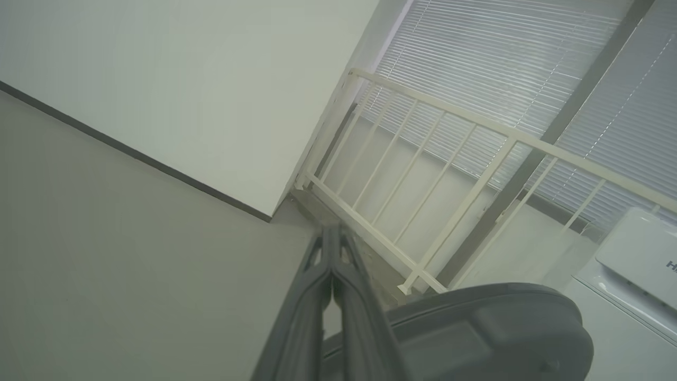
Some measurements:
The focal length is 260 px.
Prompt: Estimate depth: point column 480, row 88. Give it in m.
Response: 1.17 m or so.

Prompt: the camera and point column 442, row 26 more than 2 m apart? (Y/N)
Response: N

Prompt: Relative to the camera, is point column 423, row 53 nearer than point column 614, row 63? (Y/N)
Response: N

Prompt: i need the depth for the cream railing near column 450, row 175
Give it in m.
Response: 1.18 m.

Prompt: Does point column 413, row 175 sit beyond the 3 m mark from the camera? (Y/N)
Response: N

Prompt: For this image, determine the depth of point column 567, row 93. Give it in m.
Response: It's roughly 1.01 m from the lens.

